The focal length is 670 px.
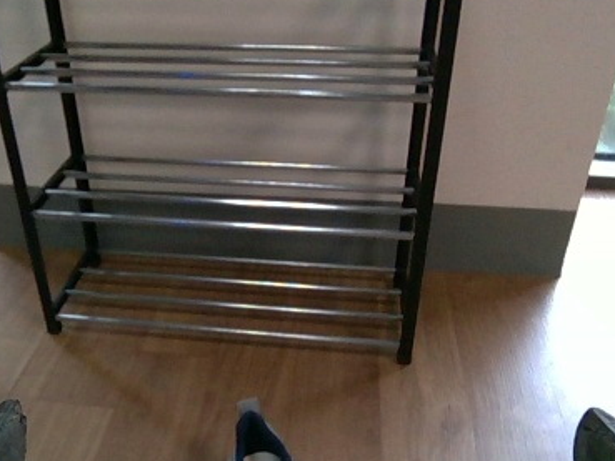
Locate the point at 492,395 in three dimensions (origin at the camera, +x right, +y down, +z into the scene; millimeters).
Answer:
(228, 206, 834)

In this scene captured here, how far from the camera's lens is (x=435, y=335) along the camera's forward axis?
0.928 metres

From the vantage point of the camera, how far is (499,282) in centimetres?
105.7

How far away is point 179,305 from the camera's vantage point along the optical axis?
961 millimetres

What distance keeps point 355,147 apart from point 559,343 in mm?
388

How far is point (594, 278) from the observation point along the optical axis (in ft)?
3.550

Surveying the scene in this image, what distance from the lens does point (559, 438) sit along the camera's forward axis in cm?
77.7

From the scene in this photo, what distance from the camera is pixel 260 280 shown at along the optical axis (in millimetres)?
1027

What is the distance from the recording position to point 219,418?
77.1 cm

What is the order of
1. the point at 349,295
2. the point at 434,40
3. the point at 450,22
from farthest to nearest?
1. the point at 349,295
2. the point at 434,40
3. the point at 450,22

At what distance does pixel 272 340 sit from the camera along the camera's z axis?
35.26 inches

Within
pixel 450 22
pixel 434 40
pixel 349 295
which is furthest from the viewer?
pixel 349 295

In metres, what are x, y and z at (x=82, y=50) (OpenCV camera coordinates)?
(-0.291, -0.233, 0.851)

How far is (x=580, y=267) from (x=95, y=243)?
78.4 centimetres

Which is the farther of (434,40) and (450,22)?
(434,40)

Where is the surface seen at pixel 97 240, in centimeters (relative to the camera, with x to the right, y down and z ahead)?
(-34.1, 1.6, 105.5)

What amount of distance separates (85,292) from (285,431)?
384 mm

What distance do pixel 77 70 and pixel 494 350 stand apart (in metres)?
0.659

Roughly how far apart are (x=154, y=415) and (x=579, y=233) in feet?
2.680

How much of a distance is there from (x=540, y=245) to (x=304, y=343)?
0.404 meters

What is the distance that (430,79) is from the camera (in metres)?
0.747

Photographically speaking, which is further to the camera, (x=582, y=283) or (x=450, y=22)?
(x=582, y=283)

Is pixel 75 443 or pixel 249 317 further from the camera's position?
pixel 249 317
